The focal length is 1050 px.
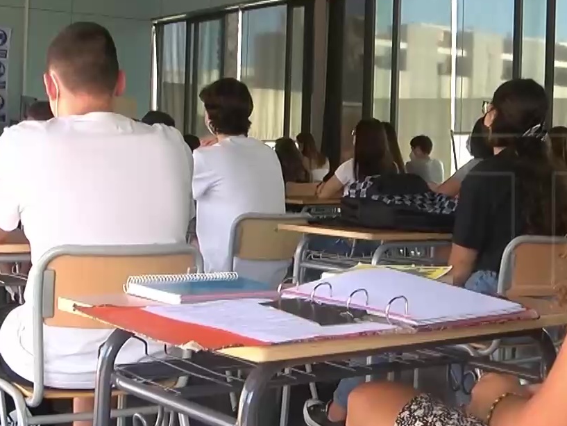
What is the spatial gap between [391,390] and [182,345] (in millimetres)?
342

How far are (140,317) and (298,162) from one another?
192 inches

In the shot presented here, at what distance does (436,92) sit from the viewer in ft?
28.5

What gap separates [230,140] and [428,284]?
2.14m

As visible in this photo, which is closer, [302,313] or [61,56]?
[302,313]

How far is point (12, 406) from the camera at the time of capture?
3.41 metres

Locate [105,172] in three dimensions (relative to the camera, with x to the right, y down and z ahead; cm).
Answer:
(-37, -8, 218)

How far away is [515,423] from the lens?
1155mm

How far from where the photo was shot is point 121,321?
1.37 meters

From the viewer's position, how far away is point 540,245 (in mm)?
2694

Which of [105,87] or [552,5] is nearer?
[105,87]

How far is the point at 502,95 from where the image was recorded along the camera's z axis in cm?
294

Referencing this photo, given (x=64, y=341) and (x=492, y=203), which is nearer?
(x=64, y=341)

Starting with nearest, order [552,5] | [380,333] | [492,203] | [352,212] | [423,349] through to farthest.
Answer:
[380,333] < [423,349] < [492,203] < [352,212] < [552,5]

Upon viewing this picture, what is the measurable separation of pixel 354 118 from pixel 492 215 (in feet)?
21.8

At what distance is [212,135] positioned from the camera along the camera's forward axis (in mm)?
3908

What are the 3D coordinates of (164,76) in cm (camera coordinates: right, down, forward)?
(-135, -156, 1195)

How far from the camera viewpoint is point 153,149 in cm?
227

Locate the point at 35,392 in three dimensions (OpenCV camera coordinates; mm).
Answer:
(-487, 353, 2063)

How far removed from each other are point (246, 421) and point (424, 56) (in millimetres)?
7706

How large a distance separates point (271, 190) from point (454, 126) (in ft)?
16.9

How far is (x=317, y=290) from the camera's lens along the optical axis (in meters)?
1.52

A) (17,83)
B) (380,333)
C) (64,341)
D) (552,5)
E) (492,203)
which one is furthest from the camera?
(17,83)
